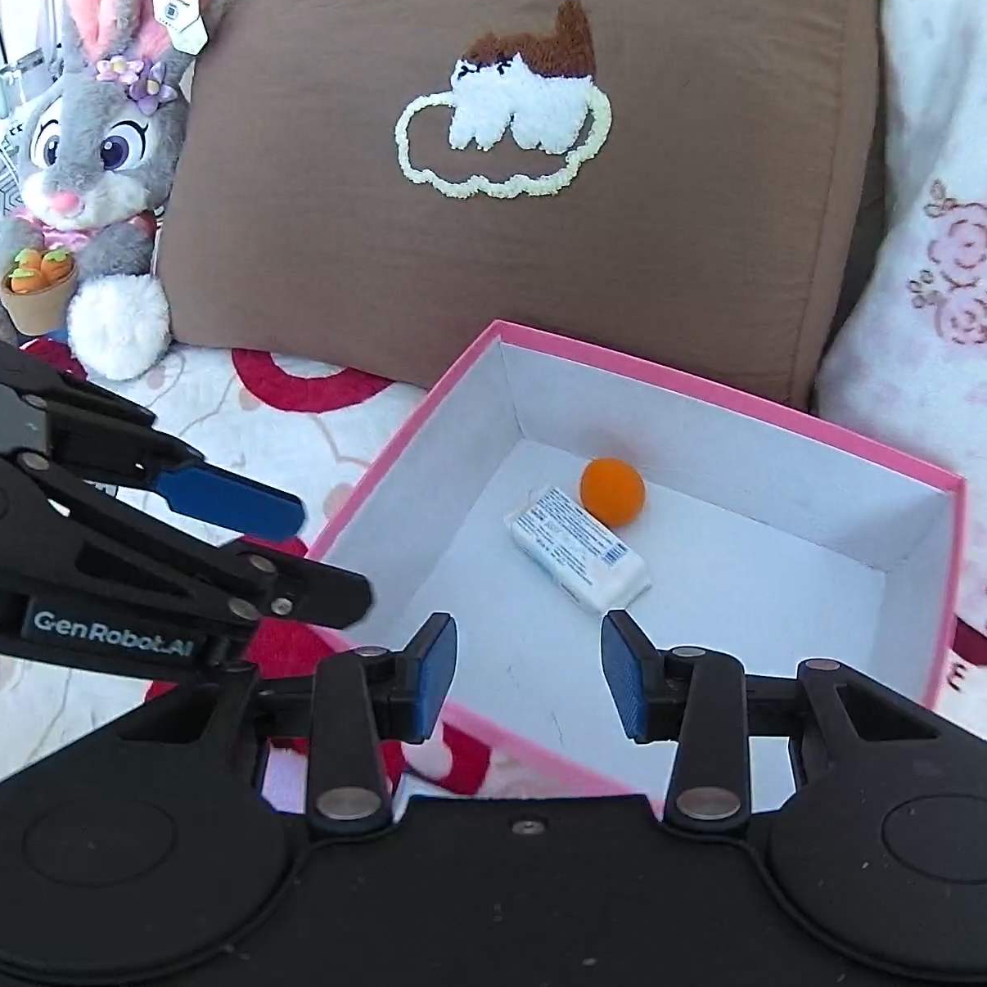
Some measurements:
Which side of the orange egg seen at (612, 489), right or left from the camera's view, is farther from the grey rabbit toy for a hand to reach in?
right
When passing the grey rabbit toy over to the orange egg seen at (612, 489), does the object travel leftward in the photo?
no
